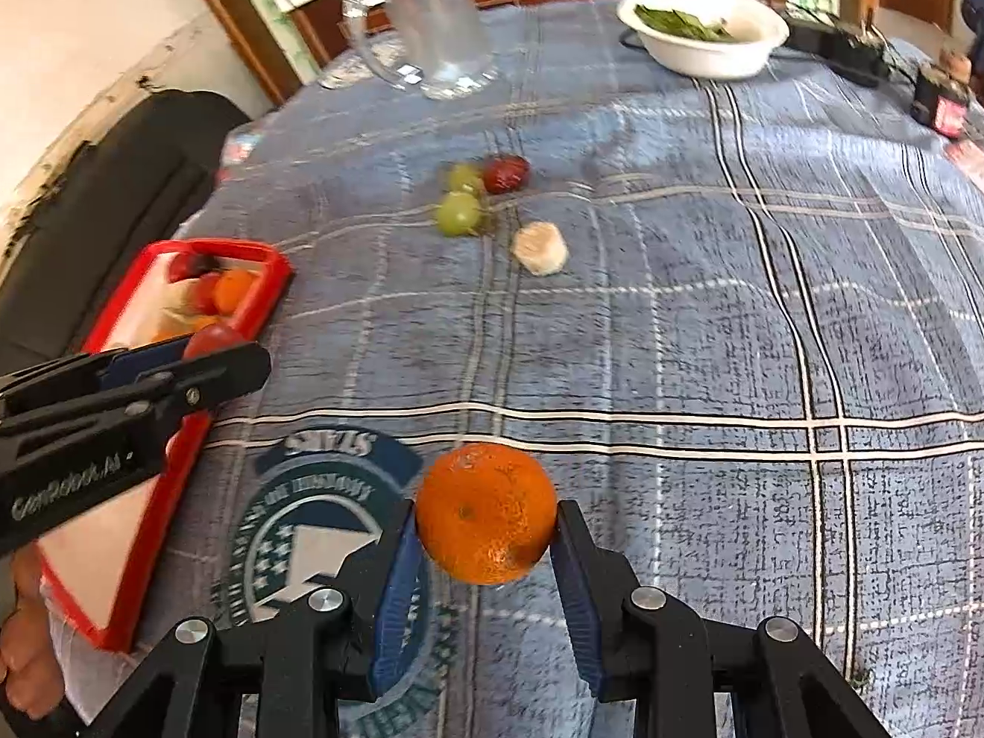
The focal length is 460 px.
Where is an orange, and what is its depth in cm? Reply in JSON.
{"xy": [484, 499], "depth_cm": 10.4}
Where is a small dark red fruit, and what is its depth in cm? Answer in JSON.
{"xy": [505, 172], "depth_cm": 26.4}
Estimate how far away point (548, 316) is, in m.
0.22
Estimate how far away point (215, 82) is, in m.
1.10
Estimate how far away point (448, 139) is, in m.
0.33
